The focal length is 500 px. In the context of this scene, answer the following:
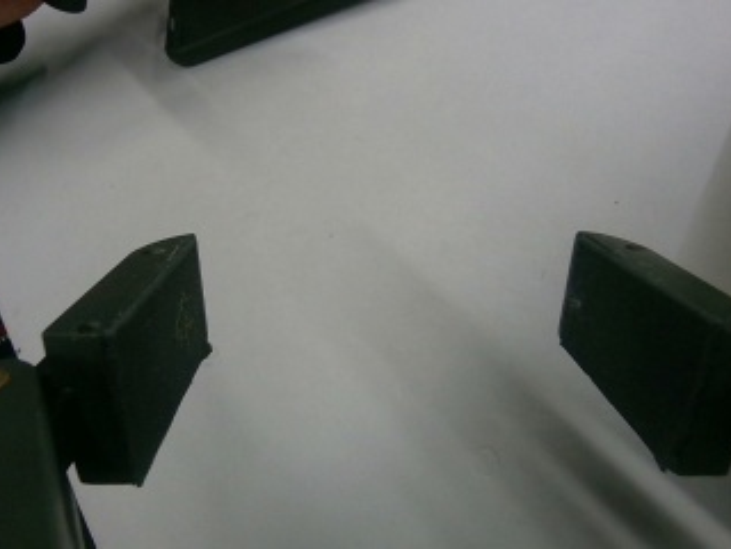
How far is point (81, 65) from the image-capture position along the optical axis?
0.289 m

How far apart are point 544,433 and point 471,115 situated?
0.119 meters

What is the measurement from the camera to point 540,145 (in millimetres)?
176

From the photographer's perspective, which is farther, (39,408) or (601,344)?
(601,344)

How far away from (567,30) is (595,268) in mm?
149

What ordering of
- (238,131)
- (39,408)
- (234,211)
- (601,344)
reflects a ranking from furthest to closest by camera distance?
1. (238,131)
2. (234,211)
3. (601,344)
4. (39,408)

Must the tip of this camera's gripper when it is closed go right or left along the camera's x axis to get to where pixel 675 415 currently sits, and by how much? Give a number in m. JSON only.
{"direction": "right", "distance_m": 0.042}

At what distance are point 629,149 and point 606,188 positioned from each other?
0.058 ft

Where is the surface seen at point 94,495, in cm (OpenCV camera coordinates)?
(-8.5, 6.9, 15.1)

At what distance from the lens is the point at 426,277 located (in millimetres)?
161

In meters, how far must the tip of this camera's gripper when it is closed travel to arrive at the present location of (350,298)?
0.052

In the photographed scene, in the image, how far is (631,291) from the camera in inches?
3.37

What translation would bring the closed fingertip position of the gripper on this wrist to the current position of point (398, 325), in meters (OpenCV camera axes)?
(0.005, 0.009, 0.042)

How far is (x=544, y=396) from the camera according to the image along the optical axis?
13.3 centimetres

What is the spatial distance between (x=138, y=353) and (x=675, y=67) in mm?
197

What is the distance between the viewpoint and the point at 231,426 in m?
0.152

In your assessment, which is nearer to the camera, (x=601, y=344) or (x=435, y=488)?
(x=601, y=344)

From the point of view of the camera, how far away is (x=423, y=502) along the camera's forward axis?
0.420ft

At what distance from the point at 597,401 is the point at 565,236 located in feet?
0.169

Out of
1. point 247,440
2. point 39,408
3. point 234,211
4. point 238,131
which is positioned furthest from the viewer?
point 238,131

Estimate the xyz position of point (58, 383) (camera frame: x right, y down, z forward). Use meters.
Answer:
(-0.043, 0.015, 0.068)

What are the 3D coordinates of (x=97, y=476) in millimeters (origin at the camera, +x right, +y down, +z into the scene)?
(-40, 30, 73)

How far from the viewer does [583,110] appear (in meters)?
0.179

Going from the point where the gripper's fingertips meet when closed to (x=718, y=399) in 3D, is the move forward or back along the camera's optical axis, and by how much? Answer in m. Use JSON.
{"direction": "back", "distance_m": 0.041}

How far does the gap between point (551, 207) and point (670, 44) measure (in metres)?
0.084

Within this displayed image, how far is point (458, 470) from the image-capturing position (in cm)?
13.0
